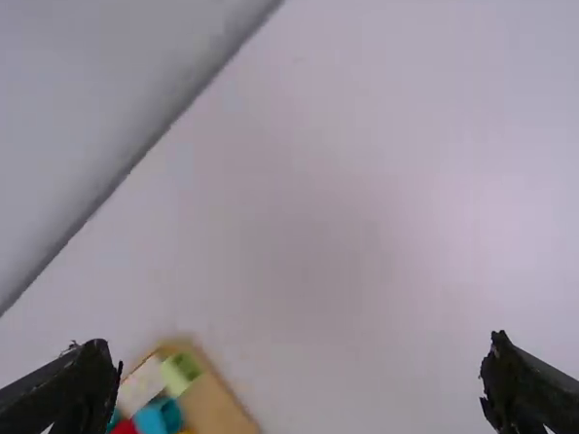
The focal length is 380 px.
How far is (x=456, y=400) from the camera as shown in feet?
1.014

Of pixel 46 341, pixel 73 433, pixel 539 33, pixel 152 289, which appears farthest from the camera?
pixel 46 341

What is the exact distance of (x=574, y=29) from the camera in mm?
283

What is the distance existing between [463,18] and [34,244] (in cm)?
48.0

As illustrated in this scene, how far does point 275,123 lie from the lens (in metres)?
0.350

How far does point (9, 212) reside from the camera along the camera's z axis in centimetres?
36.3

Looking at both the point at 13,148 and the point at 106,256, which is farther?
the point at 106,256

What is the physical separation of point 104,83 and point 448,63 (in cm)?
28.8

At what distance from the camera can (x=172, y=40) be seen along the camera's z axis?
1.121 feet

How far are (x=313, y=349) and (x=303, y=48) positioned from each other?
10.71 inches

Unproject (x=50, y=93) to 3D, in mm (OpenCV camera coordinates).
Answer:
(-187, -96, 299)

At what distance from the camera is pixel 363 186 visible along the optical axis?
1.077ft

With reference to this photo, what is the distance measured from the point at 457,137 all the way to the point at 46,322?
1.540 feet

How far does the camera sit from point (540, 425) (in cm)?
7.9

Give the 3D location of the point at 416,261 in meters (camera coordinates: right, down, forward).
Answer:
(0.107, 0.037, 0.316)

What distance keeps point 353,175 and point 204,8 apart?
19.9cm

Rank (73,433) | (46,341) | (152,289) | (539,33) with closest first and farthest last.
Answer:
1. (73,433)
2. (539,33)
3. (152,289)
4. (46,341)

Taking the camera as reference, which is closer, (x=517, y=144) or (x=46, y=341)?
(x=517, y=144)

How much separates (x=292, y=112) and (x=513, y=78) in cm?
18.0

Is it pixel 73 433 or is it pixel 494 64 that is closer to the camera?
pixel 73 433

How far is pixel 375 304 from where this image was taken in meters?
0.327

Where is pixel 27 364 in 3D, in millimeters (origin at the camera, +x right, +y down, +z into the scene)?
(-305, 172, 438)

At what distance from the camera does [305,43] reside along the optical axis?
0.341 meters
